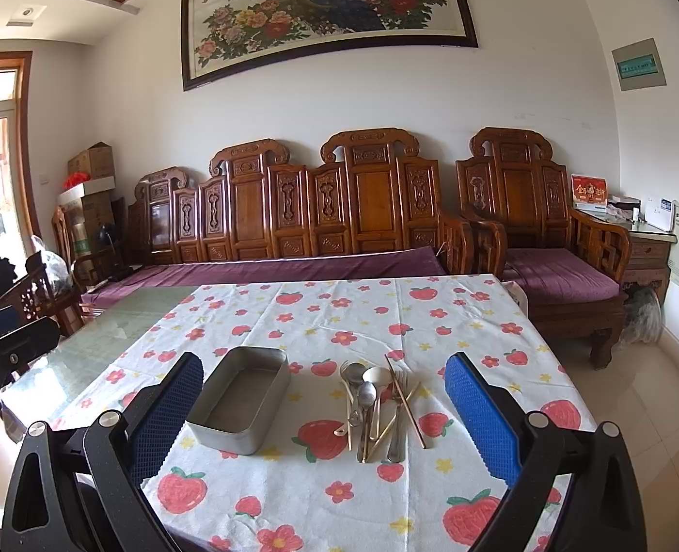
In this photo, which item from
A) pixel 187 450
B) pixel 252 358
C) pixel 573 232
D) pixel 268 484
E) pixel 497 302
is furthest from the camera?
pixel 573 232

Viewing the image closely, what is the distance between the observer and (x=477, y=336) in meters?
0.587

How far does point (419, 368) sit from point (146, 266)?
196.2 centimetres

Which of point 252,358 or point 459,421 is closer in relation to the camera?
point 459,421

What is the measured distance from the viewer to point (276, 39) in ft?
4.262

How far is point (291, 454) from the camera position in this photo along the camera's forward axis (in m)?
0.367

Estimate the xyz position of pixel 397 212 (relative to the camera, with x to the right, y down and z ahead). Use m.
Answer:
(0.300, -0.323, 1.490)

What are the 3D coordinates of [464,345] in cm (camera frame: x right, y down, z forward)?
(25.7, 14.2, 56.7)

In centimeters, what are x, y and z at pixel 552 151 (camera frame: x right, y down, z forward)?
(125.1, -71.2, 129.7)

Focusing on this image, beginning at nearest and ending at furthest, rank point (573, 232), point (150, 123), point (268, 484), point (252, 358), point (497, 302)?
point (268, 484) < point (252, 358) < point (497, 302) < point (573, 232) < point (150, 123)

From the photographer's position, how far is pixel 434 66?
1268mm

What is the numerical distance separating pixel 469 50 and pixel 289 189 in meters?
1.330

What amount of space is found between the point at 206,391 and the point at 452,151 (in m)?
1.551

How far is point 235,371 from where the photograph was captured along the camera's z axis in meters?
0.541

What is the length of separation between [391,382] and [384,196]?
1169 millimetres

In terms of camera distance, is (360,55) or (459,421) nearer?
(459,421)

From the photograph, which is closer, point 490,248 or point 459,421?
point 459,421

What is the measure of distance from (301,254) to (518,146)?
1362mm

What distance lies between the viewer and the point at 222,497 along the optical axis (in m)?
0.291

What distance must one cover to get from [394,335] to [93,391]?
705 millimetres

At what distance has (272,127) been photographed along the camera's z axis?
1526mm

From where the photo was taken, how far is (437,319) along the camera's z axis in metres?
0.672

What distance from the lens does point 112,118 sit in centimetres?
160.0
